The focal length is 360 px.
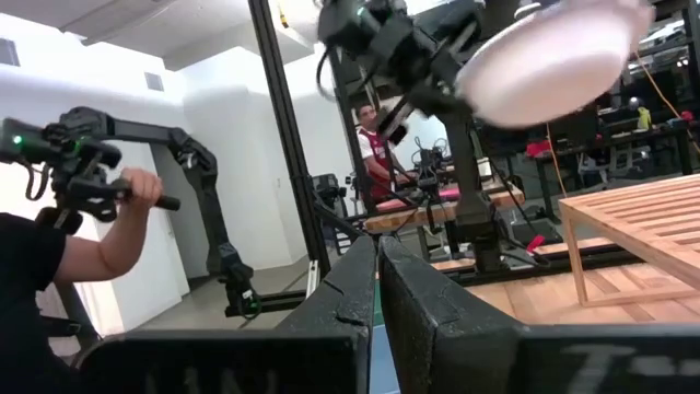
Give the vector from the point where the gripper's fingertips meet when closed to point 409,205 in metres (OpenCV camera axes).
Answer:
(0.330, 0.037, 1.910)

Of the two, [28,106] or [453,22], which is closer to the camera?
[453,22]

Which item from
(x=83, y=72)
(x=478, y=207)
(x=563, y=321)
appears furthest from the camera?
(x=83, y=72)

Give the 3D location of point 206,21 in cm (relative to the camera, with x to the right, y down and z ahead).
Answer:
(-151.4, -183.9, 374.5)

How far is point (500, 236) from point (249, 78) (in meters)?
4.029

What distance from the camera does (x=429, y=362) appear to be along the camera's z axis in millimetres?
64

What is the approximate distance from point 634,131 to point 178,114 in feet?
16.895

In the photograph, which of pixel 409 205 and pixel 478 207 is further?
pixel 409 205

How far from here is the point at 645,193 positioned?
458 mm

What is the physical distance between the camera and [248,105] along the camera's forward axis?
4.199m

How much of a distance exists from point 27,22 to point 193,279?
2978 millimetres

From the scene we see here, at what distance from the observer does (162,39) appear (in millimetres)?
3916

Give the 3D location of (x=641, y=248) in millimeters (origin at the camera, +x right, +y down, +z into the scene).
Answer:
(261, 48, 316)

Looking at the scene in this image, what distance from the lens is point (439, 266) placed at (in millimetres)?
868

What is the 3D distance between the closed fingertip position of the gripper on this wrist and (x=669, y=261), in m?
0.291

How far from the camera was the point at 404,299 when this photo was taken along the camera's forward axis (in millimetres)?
76

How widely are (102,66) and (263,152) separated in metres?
1.866

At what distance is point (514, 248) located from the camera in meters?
0.773

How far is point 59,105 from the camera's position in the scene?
10.880ft

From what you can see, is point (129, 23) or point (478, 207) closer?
point (478, 207)

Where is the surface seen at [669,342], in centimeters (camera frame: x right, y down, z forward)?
(3.3, 1.5, 3.6)

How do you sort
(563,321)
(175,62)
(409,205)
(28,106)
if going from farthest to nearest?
(175,62), (28,106), (409,205), (563,321)

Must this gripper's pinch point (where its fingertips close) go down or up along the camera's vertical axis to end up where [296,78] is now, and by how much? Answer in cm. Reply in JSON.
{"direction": "up", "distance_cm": 131.9}

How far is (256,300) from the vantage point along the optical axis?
0.926 meters

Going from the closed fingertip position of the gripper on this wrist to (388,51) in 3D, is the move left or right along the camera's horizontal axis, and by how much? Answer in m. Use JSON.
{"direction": "right", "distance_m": 0.036}

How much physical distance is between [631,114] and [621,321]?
4.256m

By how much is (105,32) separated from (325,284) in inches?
176.68
